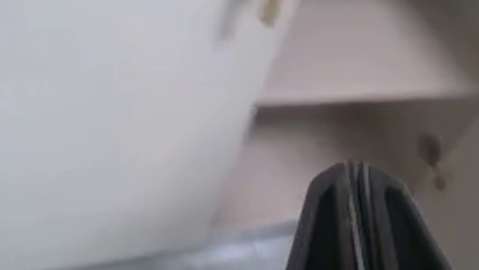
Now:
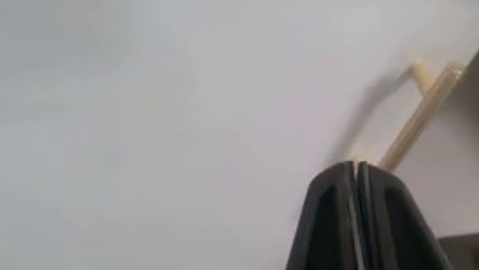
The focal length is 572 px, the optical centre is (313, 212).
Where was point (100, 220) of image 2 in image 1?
[29, 40]
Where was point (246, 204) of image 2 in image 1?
[167, 35]
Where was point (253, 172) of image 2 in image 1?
out of view
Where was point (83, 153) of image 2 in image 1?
out of view
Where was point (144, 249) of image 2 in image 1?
[77, 82]
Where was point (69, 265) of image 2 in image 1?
[8, 95]
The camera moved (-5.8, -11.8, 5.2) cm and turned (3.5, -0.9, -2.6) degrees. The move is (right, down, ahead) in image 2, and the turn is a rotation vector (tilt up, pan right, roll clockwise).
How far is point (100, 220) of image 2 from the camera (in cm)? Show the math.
In image 1: (29, 40)
Lens distortion: small
Without the rotation = (29, 40) rotated by (-3.5, 0.9, 2.6) degrees = (52, 66)
Shift in y = 66 - 220 = -154 px
Pixels from centre = 66 - 212 = -146 px
Depth = (focal length * move down - pixels from centre * move ahead) / shift = (572 * (-11.8) - (-146) * 5.2) / (-154) = (-6749.6 - (-759.2)) / (-154) = -5990.4 / (-154) = 38.9 cm
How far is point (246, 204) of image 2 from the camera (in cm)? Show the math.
In image 1: (167, 35)
Lens distortion: small
Without the rotation = (167, 35) rotated by (-3.5, 0.9, 2.6) degrees = (186, 67)
Shift in y = 67 - 204 = -137 px
Pixels from centre = 67 - 212 = -145 px
Depth = (focal length * move down - pixels from centre * move ahead) / shift = (572 * (-11.8) - (-145) * 5.2) / (-137) = (-6749.6 - (-754)) / (-137) = -5995.6 / (-137) = 43.8 cm
